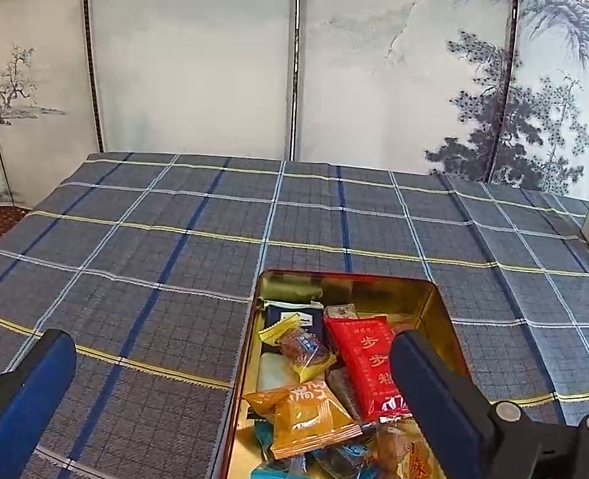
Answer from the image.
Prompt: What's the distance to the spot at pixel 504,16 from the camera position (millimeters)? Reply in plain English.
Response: The camera is 638 mm from the spot at pixel 504,16.

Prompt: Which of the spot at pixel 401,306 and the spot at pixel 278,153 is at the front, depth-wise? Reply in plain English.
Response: The spot at pixel 401,306 is closest.

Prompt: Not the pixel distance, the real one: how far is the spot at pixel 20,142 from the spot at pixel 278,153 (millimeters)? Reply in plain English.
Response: Somewhere around 817 mm.

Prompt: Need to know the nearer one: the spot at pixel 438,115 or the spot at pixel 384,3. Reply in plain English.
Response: The spot at pixel 384,3, it seems.

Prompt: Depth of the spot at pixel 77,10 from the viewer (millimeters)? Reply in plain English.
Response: Estimated at 670 mm.

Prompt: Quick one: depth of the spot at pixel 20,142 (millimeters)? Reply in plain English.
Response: Depth: 913 mm.

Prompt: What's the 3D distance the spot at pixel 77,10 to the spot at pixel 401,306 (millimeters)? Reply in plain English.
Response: I'd say 930 mm.

